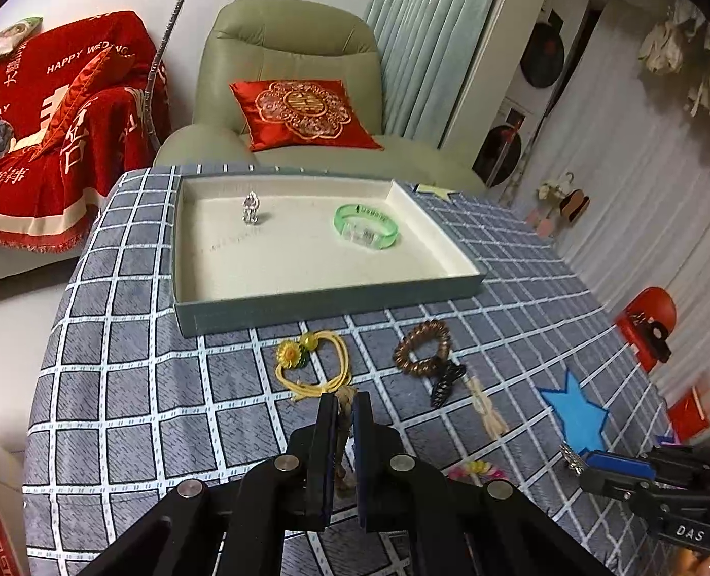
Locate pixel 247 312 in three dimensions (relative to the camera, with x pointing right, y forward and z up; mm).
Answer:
(-74, 207, -16)

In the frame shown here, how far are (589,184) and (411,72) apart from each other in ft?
5.346

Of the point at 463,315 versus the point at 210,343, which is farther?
the point at 463,315

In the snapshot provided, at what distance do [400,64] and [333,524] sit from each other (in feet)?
5.163

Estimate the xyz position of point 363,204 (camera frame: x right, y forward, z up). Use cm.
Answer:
(1.2, 42.2, 11.6)

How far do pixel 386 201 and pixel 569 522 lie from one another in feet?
1.482

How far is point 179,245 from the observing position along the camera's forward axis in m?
0.248

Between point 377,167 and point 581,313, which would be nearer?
point 581,313

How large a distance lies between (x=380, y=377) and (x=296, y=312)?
79mm

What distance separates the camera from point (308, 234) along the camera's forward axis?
32.8cm

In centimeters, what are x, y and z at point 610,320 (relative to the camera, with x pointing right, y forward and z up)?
(47.3, 43.5, -4.5)

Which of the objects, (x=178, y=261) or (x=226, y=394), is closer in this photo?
(x=226, y=394)

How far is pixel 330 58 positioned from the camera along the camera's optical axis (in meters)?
1.046

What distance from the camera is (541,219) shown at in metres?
2.044

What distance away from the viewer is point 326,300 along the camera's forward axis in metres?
0.233

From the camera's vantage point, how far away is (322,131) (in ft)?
2.820

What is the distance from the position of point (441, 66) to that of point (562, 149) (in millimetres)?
1567

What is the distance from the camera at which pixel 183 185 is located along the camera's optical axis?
30.6cm

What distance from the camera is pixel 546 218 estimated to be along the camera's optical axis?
2.100 metres

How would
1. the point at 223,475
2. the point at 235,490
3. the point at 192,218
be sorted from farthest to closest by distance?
1. the point at 192,218
2. the point at 223,475
3. the point at 235,490

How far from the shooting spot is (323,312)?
24.3cm

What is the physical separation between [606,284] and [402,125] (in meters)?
1.848

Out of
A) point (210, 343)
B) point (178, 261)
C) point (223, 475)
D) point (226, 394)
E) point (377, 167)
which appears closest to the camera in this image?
point (223, 475)
